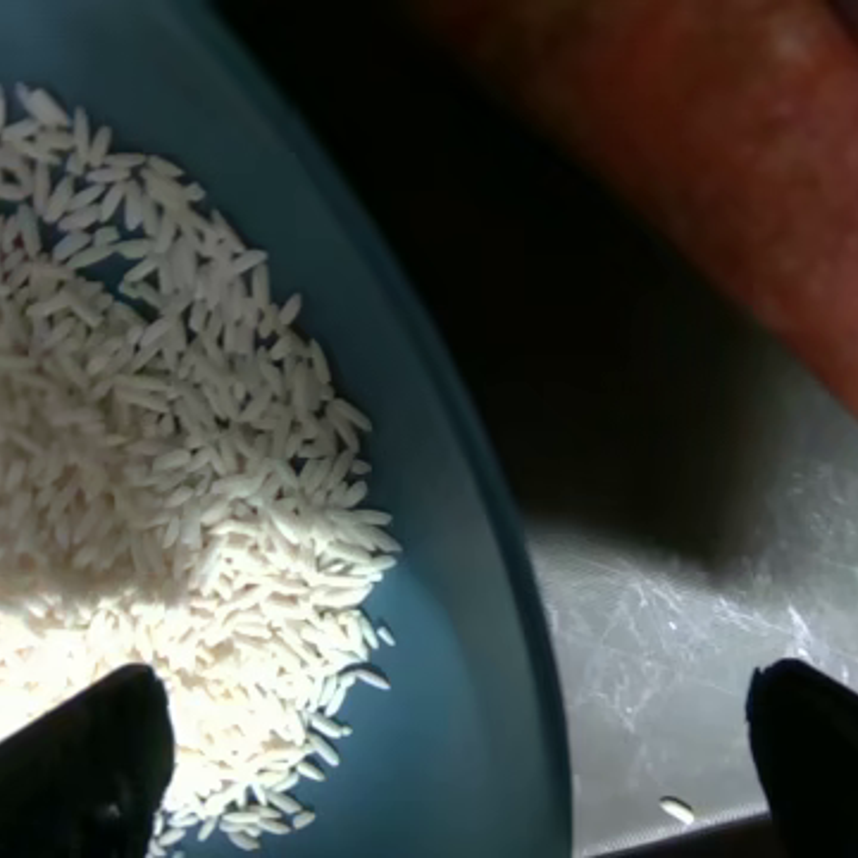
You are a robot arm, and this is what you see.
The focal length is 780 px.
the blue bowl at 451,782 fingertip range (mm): 32
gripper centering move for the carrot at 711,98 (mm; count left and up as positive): -24, 69
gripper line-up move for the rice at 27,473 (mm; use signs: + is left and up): 59, 19
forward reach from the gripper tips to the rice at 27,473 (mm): 24
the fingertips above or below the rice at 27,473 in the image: below
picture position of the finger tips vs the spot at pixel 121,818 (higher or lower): higher
